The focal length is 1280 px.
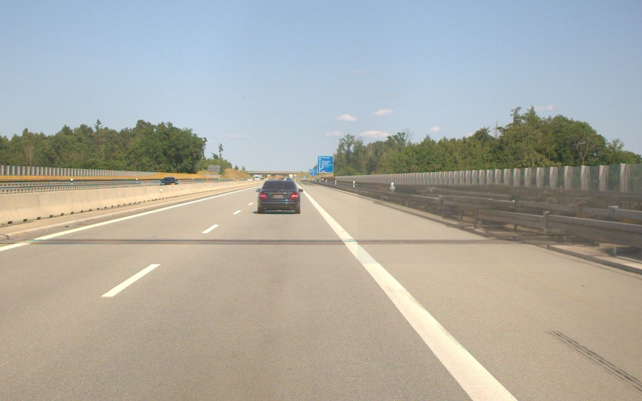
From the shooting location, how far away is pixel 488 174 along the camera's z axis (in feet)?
174

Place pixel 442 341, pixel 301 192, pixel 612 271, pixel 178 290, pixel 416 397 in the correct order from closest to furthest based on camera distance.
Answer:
pixel 416 397, pixel 442 341, pixel 178 290, pixel 612 271, pixel 301 192

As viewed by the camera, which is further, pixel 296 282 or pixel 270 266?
pixel 270 266

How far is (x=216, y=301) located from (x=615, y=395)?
24.0 ft

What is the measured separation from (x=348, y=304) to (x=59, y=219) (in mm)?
23529

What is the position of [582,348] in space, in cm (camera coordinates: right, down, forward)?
(234, 132, 1147)

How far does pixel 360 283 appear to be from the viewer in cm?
1821

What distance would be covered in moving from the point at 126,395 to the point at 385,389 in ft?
6.14

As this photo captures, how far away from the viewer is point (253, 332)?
1247 cm

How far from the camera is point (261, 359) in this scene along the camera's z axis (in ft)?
35.3

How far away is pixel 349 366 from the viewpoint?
1029 centimetres

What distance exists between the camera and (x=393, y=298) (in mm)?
15862

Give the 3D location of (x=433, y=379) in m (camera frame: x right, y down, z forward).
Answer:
(0.85, 1.35, 9.71)

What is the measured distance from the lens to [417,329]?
1294 centimetres

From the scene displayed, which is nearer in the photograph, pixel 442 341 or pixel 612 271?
pixel 442 341

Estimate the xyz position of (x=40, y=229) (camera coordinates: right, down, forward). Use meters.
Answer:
(-7.19, 0.73, 32.71)

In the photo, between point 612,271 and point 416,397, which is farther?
point 612,271

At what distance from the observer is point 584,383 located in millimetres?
9580

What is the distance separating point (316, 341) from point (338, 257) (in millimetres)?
11844

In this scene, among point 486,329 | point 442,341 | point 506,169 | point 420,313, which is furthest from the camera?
point 506,169

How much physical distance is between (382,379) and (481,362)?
132 cm

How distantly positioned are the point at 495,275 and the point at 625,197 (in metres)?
10.6

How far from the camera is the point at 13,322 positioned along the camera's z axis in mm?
13334
